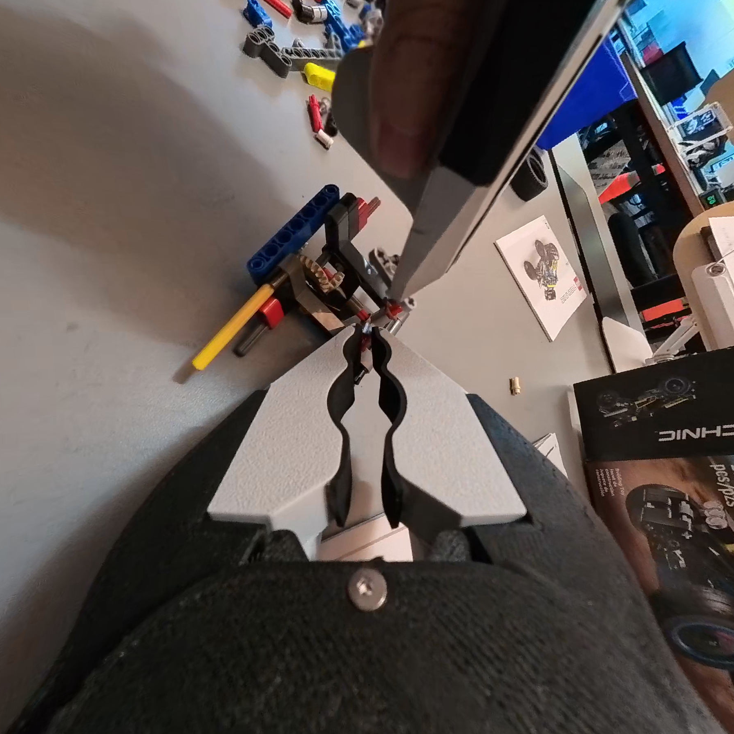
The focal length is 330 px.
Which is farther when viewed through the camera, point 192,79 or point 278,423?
point 192,79

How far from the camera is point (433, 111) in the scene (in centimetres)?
7.9

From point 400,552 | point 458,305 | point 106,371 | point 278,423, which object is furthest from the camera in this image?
point 458,305

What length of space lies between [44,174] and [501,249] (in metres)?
0.293

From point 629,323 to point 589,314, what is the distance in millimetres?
142

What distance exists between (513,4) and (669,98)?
191.14 inches

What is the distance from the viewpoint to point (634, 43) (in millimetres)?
3906

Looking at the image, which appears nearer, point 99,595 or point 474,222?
point 99,595

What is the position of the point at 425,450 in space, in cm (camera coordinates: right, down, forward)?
(1.4, 1.9, 7.7)

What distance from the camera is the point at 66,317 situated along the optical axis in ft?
0.337

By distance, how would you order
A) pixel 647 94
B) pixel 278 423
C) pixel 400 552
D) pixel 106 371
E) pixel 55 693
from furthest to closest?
pixel 647 94 > pixel 400 552 > pixel 106 371 > pixel 278 423 > pixel 55 693

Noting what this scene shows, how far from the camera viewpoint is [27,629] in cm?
8.3

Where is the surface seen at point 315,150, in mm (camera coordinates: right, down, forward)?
(-30, -127, 189)

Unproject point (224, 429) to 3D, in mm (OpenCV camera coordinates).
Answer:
(-36, 16, 82)

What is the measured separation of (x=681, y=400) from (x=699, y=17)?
21.074 feet

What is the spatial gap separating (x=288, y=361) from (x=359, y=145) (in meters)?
0.085

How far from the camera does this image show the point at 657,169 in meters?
1.550

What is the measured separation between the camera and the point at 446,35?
0.219 feet

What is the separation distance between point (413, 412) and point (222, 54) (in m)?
0.211

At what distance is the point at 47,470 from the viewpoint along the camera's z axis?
0.092m

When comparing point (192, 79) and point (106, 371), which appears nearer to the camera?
point (106, 371)

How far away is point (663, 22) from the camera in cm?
385.4

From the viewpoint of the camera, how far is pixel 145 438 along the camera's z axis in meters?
0.107
